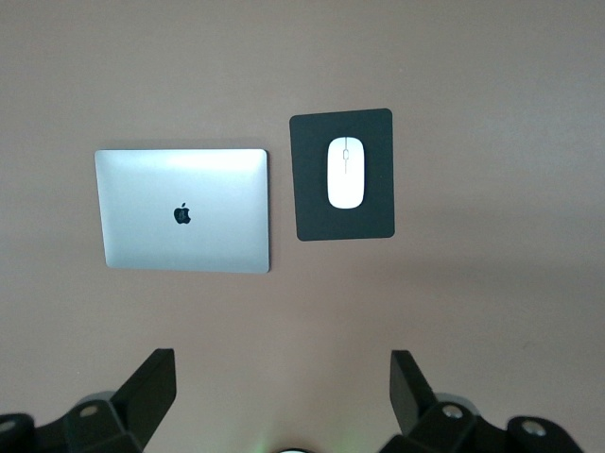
Q: Depth-wise, which is further back, the point at 123,287 or the mouse located at 346,173?
A: My answer is the point at 123,287.
Q: Tell me the distance between the point at 123,287 and the mouse located at 346,173. Roughly is fine.
A: I get 46 centimetres.
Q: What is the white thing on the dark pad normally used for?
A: Moving a computer's cursor and clicking
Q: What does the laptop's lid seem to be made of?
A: It looks like it's made of silver-coloured metal, probably aluminium.
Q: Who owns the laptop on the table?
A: I can't tell from the photo who owns the laptop.
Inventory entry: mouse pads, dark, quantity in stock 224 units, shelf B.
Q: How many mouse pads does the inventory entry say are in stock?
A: The entry lists 224 units in stock.
Q: Under 100 centimetres from the camera, the point at 392,147? Reply YES or NO.
A: YES
